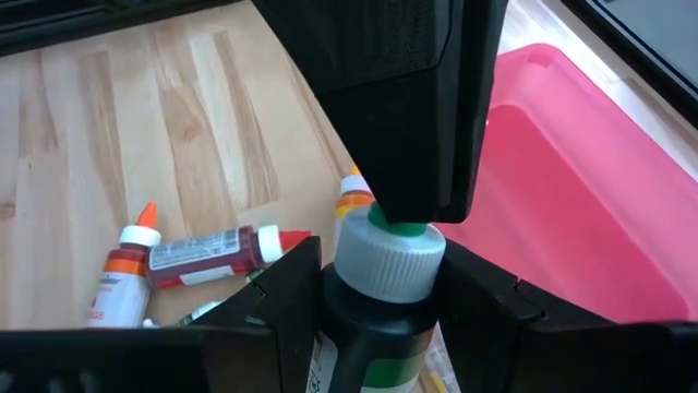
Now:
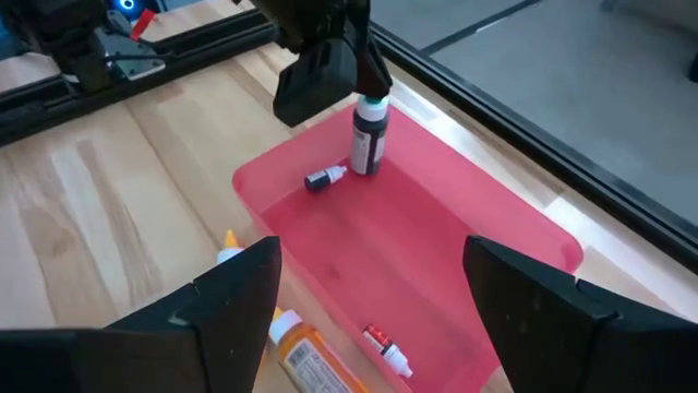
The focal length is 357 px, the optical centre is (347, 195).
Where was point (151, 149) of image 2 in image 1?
[283, 52]
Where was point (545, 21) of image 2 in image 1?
out of view
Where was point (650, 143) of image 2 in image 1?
out of view
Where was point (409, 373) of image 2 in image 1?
hidden
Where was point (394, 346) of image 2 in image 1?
hidden
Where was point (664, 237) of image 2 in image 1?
out of view
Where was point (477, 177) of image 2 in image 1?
[657, 161]
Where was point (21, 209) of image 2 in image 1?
[159, 87]
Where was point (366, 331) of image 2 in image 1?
hidden
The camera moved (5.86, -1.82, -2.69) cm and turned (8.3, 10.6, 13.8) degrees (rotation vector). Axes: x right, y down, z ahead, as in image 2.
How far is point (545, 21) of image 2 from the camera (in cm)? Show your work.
Same point in image 1: out of view, so can't triangulate
Depth ~ 229.3 cm
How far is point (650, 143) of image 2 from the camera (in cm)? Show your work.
Same point in image 1: out of view, so can't triangulate
Depth ~ 166.8 cm
